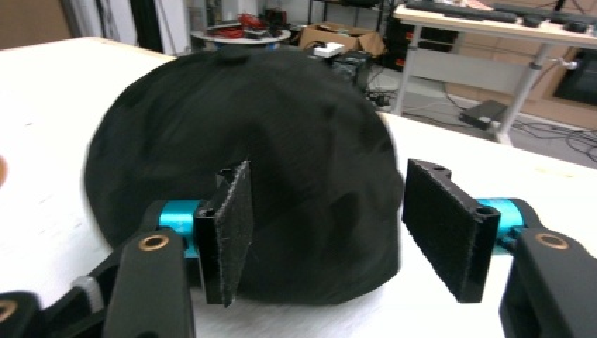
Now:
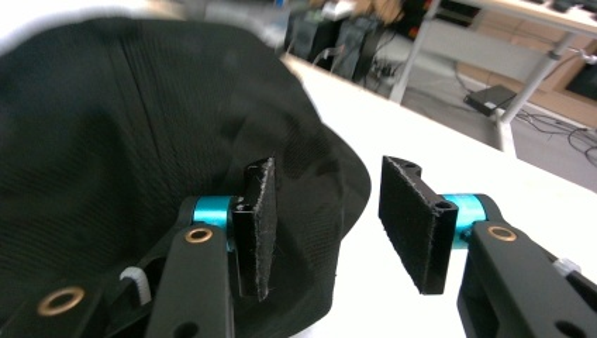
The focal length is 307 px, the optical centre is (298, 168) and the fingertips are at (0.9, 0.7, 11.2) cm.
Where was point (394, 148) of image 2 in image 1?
[416, 153]
